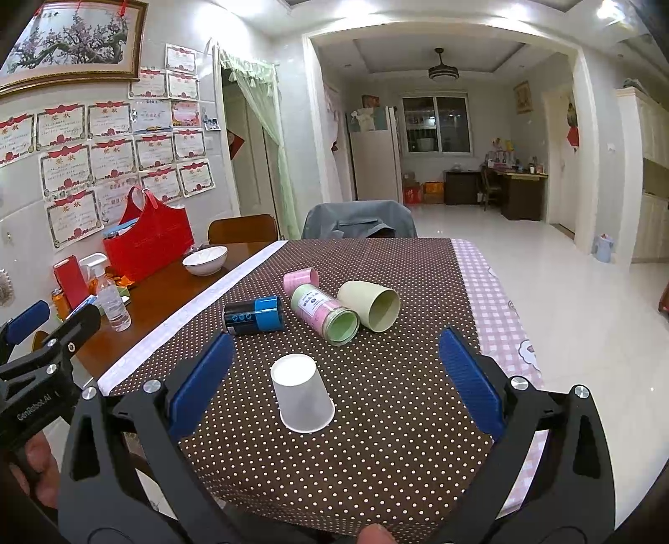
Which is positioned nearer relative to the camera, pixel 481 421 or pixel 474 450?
pixel 481 421

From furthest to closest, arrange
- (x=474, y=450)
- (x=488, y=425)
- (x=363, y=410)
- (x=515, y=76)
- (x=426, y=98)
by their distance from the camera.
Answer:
(x=426, y=98)
(x=515, y=76)
(x=363, y=410)
(x=474, y=450)
(x=488, y=425)

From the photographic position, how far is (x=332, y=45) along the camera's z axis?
2435 millimetres

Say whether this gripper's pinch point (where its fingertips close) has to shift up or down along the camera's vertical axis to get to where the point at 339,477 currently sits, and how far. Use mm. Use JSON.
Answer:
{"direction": "down", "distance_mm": 199}

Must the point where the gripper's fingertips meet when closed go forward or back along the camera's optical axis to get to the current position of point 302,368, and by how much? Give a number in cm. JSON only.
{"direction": "forward", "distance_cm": 14.0}

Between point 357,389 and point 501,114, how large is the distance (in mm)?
5423

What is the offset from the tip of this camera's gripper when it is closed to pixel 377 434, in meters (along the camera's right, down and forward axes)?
(0.049, 0.173, 0.125)

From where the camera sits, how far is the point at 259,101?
1.895 meters

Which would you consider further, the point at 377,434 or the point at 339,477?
the point at 377,434

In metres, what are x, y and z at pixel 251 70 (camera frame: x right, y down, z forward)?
(-0.722, -1.626, 1.704)

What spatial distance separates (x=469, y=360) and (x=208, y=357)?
0.104 metres

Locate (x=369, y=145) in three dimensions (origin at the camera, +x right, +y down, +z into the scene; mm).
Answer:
(510, -1720, 3640)

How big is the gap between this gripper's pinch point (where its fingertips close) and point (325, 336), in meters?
0.290

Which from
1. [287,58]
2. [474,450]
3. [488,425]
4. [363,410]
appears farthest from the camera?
[287,58]

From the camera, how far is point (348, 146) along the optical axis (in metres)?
3.737

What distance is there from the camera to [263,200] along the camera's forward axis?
2563 millimetres

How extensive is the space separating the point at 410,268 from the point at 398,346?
0.971ft

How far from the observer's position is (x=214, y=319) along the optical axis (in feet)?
1.750

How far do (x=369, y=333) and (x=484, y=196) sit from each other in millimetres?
4317

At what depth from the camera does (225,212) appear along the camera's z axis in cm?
165.9

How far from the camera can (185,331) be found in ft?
1.605

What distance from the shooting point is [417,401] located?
29.2 cm

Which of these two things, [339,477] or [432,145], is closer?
[339,477]

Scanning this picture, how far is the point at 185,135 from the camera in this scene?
1.222 meters

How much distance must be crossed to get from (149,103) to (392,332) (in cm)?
152.0

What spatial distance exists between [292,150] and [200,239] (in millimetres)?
1428

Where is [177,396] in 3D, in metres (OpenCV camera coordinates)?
(-0.055, 0.048, 0.068)
